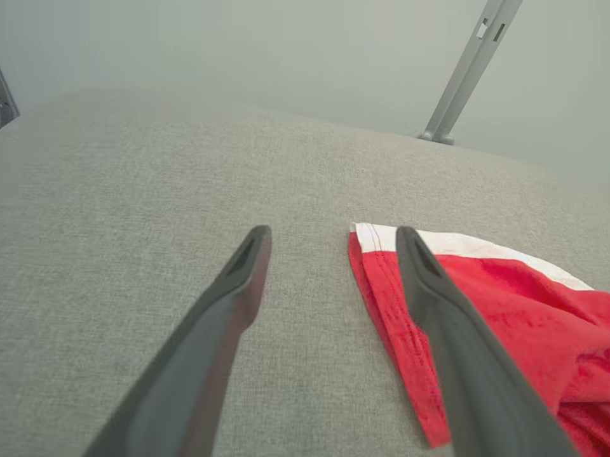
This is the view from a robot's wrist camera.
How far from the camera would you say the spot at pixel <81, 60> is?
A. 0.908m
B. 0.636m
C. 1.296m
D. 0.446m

B.

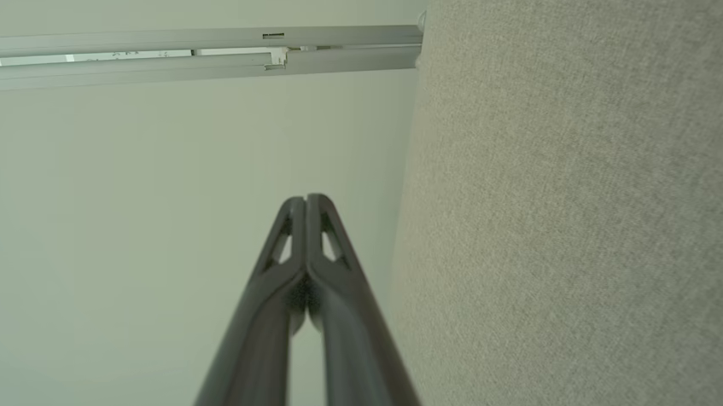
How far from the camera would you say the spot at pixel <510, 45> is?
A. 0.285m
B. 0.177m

A.

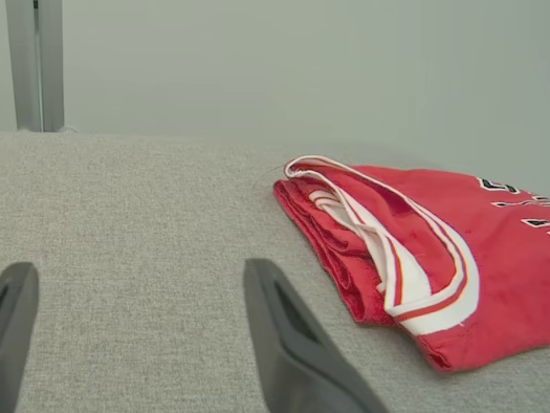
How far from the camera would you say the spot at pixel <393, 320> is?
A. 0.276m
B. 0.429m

A.

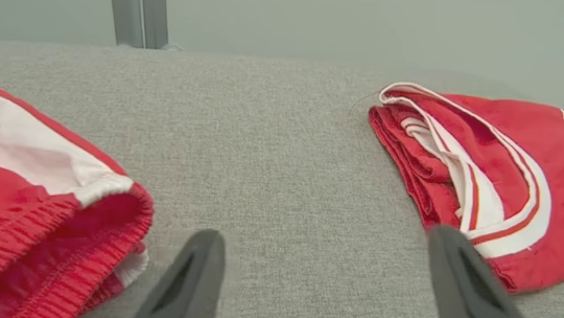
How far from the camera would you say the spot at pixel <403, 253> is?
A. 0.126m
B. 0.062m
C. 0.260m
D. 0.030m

C.

